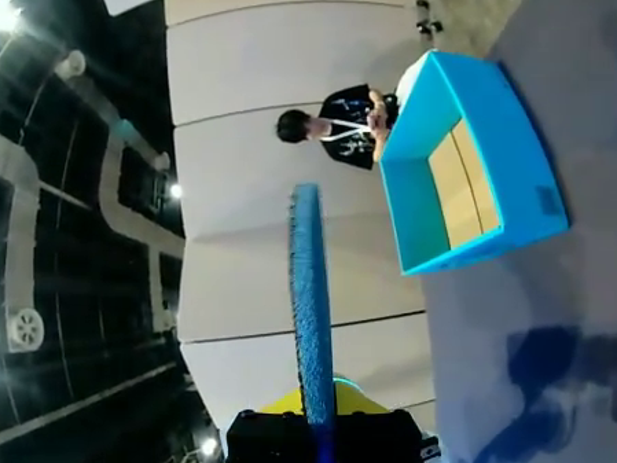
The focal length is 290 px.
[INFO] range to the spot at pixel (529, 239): 0.3 m.
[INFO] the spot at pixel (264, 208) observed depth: 1.9 m.
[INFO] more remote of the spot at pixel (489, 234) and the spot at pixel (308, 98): The spot at pixel (308, 98).
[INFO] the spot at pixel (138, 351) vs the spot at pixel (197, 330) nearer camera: The spot at pixel (197, 330).
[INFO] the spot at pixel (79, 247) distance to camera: 3.4 m.
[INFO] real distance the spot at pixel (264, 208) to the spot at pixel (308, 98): 0.8 m.
